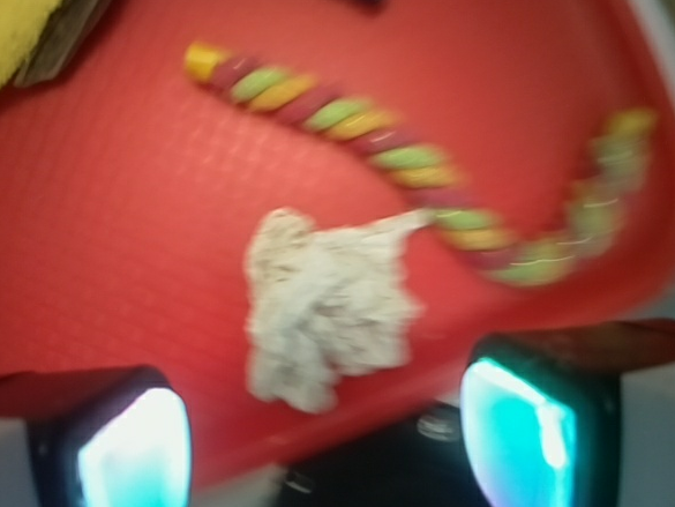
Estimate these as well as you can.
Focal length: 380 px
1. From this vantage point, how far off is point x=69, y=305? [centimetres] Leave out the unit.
14.9
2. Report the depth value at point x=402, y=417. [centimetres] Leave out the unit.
14.1
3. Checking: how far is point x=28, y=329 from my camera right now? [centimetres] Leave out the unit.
14.7
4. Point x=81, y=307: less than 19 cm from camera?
yes
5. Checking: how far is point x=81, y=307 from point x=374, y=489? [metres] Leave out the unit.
0.137
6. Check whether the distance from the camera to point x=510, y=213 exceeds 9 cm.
yes
